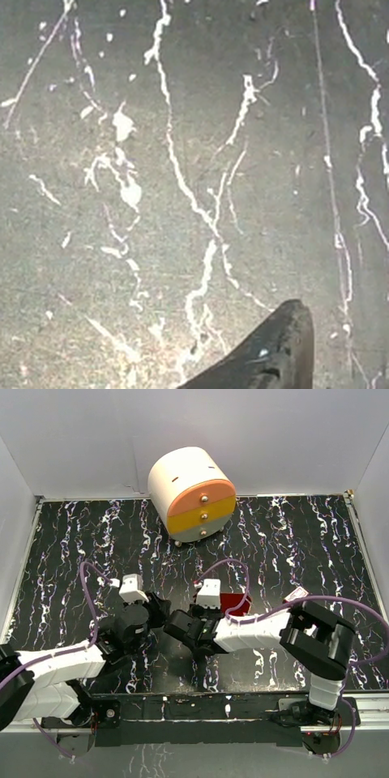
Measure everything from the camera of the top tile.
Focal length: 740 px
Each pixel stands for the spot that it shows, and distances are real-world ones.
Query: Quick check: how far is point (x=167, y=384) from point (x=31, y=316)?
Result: 4.1 cm.
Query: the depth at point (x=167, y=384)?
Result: 21.7 cm.
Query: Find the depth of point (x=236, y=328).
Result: 22.7 cm.
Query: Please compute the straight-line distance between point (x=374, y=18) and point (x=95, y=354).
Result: 16.4 cm.
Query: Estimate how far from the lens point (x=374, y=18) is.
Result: 28.4 cm.
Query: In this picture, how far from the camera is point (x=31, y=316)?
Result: 21.5 cm.
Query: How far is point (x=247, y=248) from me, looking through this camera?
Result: 23.7 cm.
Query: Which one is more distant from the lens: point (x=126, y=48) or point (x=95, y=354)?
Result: Point (x=126, y=48).
